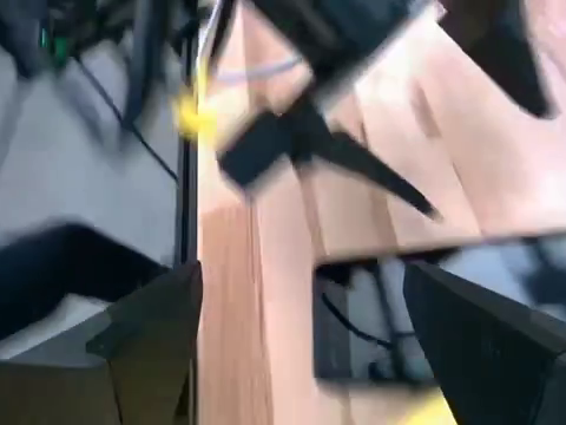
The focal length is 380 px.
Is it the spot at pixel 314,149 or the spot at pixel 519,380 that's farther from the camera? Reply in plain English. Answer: The farther one is the spot at pixel 314,149.
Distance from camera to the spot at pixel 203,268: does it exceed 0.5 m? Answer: nope
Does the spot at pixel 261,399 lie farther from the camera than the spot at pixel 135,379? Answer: yep
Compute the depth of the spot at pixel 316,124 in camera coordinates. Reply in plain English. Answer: Somewhere near 0.161 m.
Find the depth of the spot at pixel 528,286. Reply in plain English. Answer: It's about 0.197 m away.
